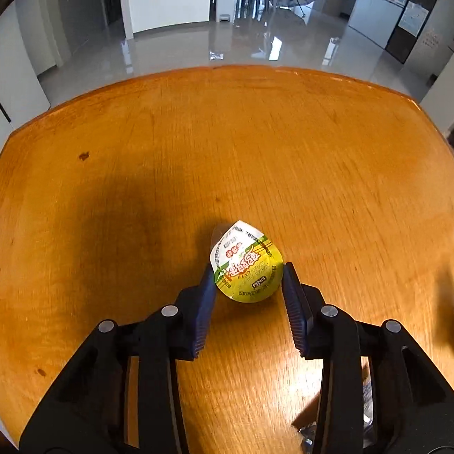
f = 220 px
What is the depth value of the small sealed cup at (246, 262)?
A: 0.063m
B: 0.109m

B: 0.109m

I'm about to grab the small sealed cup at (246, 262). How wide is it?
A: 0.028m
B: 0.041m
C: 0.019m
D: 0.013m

B: 0.041m

